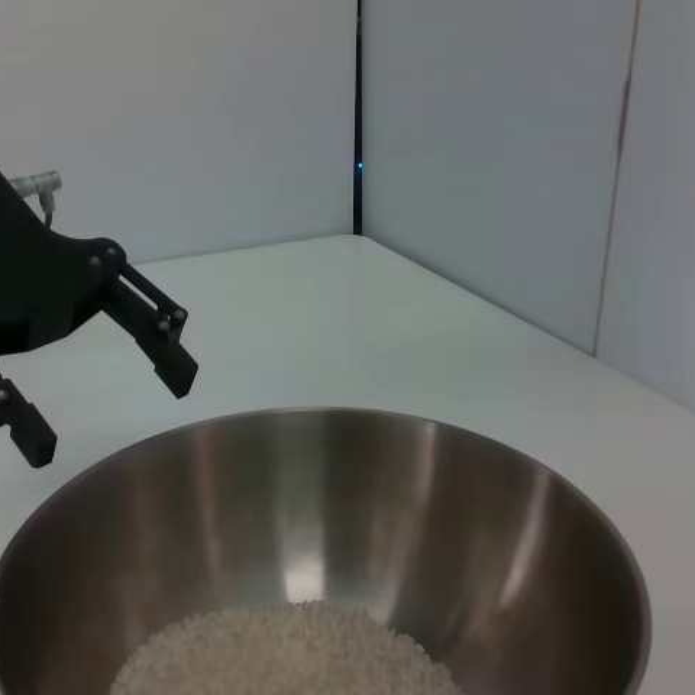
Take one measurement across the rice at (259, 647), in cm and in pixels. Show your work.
Real size ≈ 12.1 cm
Edges: (141, 647), (422, 647)
Apparent size = 422 − 141 = 281 px
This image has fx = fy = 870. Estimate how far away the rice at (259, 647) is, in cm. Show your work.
Distance from the camera = focal length × real size / apparent size = 870 × 12.1 / 281 = 37.5 cm
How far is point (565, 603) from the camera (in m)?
0.332
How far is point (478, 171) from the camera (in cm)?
75.8
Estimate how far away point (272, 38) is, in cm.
86.8
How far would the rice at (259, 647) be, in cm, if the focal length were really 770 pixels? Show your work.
Distance from the camera = focal length × real size / apparent size = 770 × 12.1 / 281 = 33.2 cm
